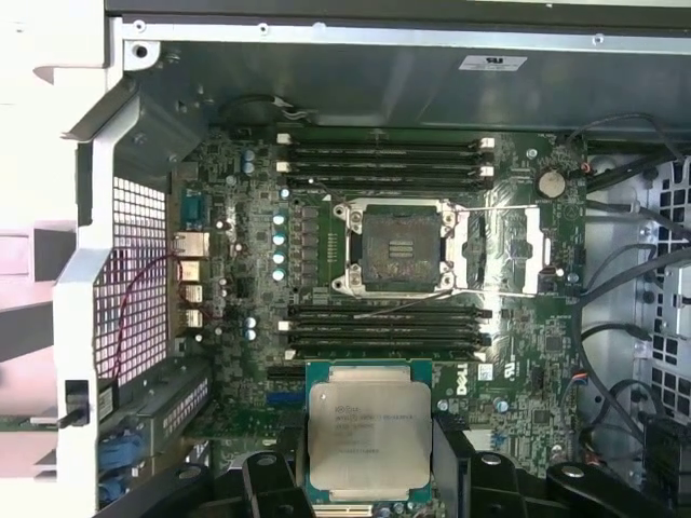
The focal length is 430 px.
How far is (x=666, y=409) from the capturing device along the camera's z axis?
1.061 ft

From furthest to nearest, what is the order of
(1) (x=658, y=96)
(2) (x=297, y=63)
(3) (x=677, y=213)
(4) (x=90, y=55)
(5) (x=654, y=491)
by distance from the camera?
(3) (x=677, y=213), (5) (x=654, y=491), (1) (x=658, y=96), (2) (x=297, y=63), (4) (x=90, y=55)

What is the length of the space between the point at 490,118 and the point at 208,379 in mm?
280

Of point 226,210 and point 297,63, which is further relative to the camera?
point 226,210

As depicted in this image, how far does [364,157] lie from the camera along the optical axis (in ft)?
1.046

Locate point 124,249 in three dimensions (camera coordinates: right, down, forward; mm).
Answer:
(-119, -8, 229)

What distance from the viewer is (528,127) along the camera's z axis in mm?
318

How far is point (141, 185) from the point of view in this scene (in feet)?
0.819

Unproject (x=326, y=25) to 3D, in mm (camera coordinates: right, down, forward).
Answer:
(-8, -97, 171)

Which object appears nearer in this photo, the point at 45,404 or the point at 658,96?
the point at 658,96

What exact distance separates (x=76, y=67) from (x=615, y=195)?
1.220 ft

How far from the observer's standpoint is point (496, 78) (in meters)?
0.230

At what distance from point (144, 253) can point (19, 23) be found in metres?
0.122

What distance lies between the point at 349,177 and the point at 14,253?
0.267 metres

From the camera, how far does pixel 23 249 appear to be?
12.97 inches

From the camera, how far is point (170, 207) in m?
0.288

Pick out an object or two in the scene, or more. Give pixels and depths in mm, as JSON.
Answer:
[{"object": "socket", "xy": [391, 248], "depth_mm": 322}, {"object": "motherboard", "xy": [249, 271], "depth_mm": 323}]

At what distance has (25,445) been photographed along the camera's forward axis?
335 millimetres
